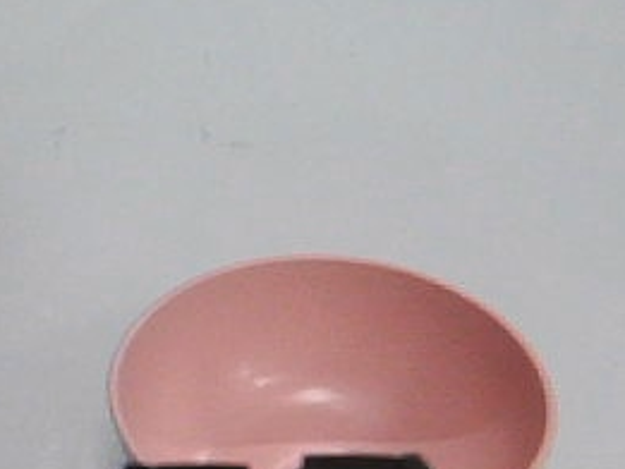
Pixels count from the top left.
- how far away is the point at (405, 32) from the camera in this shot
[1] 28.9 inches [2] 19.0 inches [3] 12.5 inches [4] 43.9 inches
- [1]
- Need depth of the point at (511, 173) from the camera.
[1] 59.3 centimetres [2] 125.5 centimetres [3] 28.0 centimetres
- [1]
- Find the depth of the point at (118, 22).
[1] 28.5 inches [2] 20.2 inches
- [1]
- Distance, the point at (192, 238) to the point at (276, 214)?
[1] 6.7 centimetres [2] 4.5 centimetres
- [2]
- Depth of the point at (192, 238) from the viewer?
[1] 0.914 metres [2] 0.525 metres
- [2]
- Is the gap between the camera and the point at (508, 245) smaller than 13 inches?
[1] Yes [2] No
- [2]
